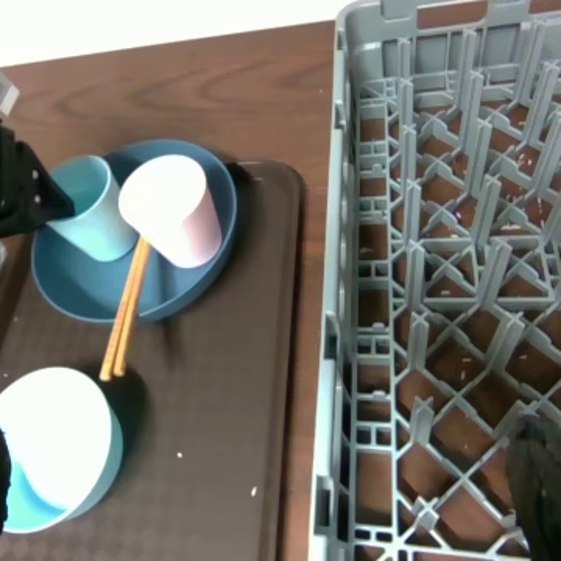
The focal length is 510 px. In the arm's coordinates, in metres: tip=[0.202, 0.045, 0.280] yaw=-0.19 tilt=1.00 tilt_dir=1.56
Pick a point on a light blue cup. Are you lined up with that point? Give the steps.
Light blue cup: pixel (97, 231)
Going straight down, the gripper lands at: (360, 552)
Gap right in the picture ≈ -0.200 m
Gap up in the picture ≈ 0.250 m
Picture right, in the arm's axes = (cos(yaw), sin(yaw)) = (cos(-0.19), sin(-0.19)) = (0.982, -0.189)
Picture up, in the arm's axes = (-sin(yaw), cos(yaw)) = (0.189, 0.982)
Move = gap right × picture right + gap up × picture up = -0.200 × (0.982, -0.189) + 0.250 × (0.189, 0.982) = (-0.149, 0.283) m
New position = tip + move = (0.202, 0.045) + (-0.149, 0.283) = (0.053, 0.328) m
Length of the move = √((-0.149)² + 0.283²) = 0.320 m
Lined up (within 0.02 m)? 0.320 ≥ 0.02, so no
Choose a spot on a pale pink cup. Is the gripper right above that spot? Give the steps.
Pale pink cup: pixel (165, 200)
Going straight down, the gripper lands at: (360, 552)
Gap right in the picture ≈ -0.128 m
Gap up in the picture ≈ 0.258 m
Picture right, in the arm's axes = (cos(yaw), sin(yaw)) = (cos(-0.19), sin(-0.19)) = (0.982, -0.189)
Picture up, in the arm's axes = (-sin(yaw), cos(yaw)) = (0.189, 0.982)
Move = gap right × picture right + gap up × picture up = -0.128 × (0.982, -0.189) + 0.258 × (0.189, 0.982) = (-0.077, 0.278) m
New position = tip + move = (0.202, 0.045) + (-0.077, 0.278) = (0.125, 0.323) m
Length of the move = √((-0.077)² + 0.278²) = 0.288 m
Lined up (within 0.02 m)? 0.288 ≥ 0.02, so no
